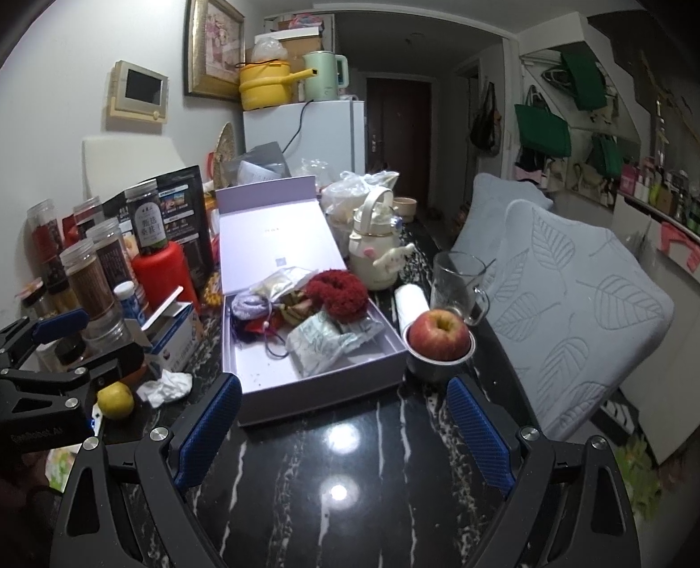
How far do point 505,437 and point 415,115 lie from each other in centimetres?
408.5

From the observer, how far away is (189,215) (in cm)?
46.1

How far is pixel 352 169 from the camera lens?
43.05 inches

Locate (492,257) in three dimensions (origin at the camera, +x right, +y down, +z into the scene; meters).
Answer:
(0.456, -0.089, 0.797)

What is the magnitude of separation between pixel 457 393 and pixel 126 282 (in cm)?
41.7

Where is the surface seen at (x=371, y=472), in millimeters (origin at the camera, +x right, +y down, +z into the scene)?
(24, 195, 237)

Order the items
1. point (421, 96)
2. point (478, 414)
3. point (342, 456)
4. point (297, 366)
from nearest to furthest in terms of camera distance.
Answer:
1. point (478, 414)
2. point (342, 456)
3. point (297, 366)
4. point (421, 96)

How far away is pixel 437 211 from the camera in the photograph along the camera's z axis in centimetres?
360.3

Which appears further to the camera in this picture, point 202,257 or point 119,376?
point 202,257

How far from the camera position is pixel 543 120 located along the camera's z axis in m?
1.26

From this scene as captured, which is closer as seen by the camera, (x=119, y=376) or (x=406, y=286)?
(x=119, y=376)

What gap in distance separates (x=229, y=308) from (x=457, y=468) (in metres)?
0.41

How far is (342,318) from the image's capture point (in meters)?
0.37

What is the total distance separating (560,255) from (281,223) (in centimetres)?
56.3

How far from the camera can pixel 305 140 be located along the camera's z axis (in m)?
1.02

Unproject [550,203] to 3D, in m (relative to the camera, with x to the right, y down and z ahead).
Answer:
(0.547, -0.226, 0.584)

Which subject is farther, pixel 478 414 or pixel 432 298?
pixel 432 298

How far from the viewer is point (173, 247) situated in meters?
0.39

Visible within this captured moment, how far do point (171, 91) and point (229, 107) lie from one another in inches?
17.19

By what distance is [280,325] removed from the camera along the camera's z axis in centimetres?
43.4

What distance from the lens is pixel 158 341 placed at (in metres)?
0.30

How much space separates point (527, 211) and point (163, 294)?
71.7 cm

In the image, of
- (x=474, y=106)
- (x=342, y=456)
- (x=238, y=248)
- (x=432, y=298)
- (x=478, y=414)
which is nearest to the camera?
(x=478, y=414)
